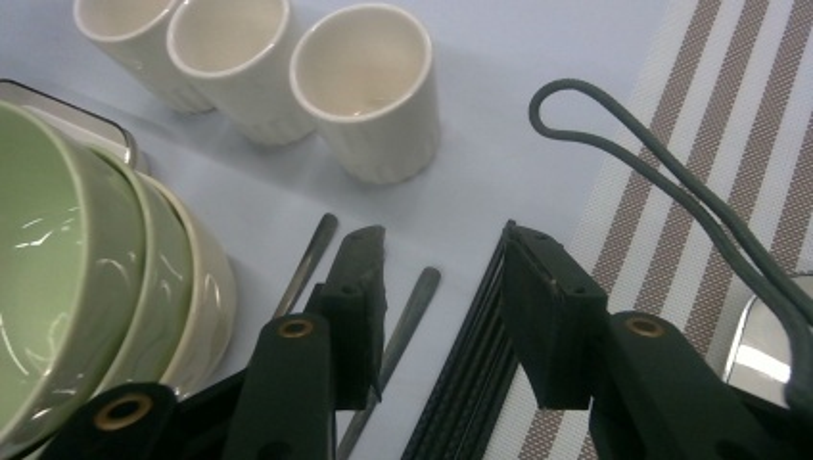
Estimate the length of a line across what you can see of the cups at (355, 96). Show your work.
Real size ≈ 5.9 cm
Endpoints: (298, 102), (435, 88)
Size in the image = √((435 − 298)² + (102 − 88)²) = 138 px
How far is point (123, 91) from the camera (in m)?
0.286
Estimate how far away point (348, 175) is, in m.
0.238
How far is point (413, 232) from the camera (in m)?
0.221
